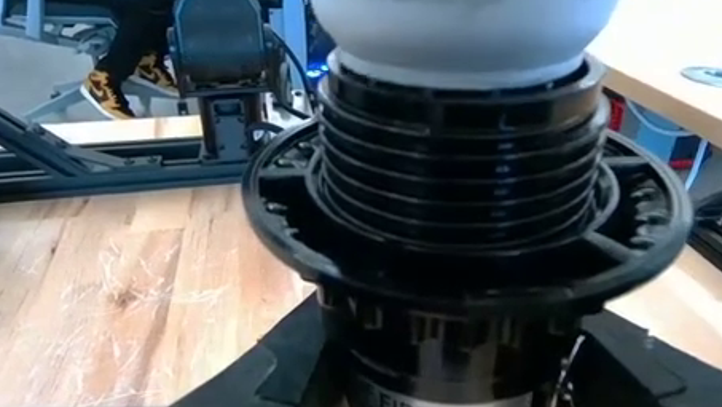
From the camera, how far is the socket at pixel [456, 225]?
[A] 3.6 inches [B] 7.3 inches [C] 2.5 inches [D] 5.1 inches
[C]
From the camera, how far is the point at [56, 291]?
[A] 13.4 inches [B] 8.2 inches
[A]
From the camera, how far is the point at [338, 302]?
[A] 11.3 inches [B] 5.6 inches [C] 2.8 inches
[C]
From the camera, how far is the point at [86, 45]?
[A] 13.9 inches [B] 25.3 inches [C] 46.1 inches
[C]
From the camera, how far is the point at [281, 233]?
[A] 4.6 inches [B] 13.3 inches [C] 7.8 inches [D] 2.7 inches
[D]
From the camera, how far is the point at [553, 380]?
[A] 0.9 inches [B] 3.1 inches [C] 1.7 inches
[B]
